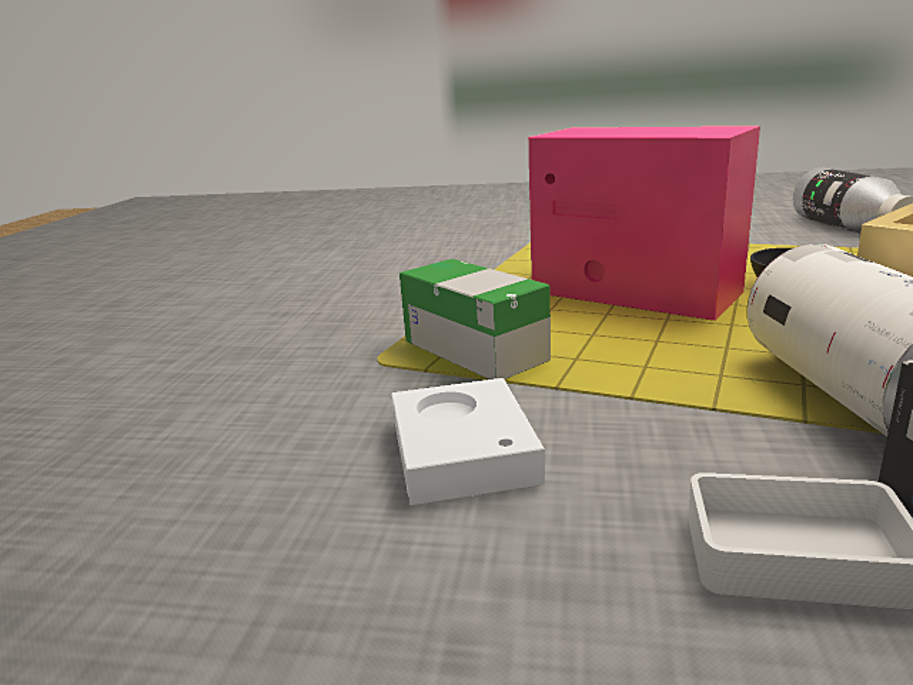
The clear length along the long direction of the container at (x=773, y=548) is 6.4 cm.
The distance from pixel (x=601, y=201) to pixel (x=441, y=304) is 14.9 cm.
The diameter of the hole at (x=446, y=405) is 2.9 cm.
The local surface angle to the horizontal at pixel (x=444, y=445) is 0 deg.
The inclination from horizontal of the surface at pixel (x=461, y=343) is 90 deg.
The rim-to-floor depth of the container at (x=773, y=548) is 1.5 cm.
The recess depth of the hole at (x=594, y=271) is 0.6 cm.
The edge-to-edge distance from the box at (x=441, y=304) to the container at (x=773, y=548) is 14.3 cm.
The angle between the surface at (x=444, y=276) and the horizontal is 0 deg.
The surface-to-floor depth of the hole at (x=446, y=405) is 0.6 cm.
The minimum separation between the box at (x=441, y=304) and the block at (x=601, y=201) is 8.6 cm.
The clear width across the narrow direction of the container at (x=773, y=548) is 4.1 cm.
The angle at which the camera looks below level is 22 deg.
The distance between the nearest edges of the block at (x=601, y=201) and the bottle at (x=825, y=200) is 20.2 cm.
